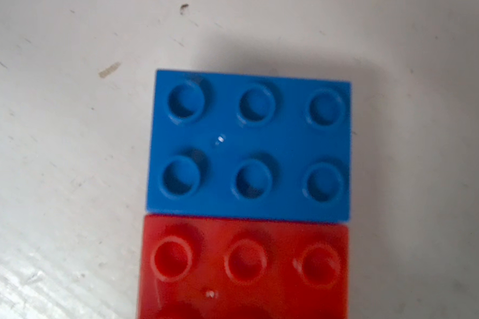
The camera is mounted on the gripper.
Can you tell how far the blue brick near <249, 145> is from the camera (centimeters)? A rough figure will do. 8 centimeters
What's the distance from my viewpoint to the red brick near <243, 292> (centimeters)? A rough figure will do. 8 centimeters
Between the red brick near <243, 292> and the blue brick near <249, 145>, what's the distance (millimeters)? 29 millimeters
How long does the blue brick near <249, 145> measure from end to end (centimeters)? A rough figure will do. 4 centimeters
